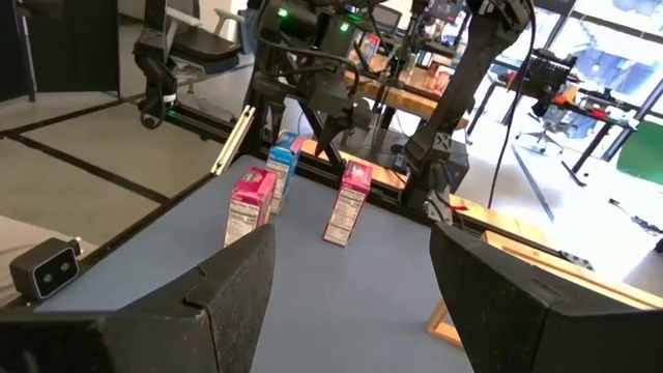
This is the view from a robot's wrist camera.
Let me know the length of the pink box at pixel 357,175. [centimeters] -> About 13.7 centimeters, I think.
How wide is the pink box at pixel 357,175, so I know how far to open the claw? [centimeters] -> About 3.9 centimeters.
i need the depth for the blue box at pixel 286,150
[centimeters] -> I'd estimate 51.8 centimeters.
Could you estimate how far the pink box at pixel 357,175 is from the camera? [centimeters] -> Estimated at 51.6 centimeters.
